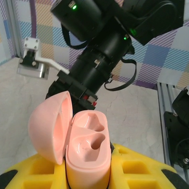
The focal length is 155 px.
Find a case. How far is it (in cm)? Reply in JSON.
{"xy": [88, 153], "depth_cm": 7.0}
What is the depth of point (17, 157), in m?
0.369
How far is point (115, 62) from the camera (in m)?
0.235
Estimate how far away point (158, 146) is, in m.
0.431
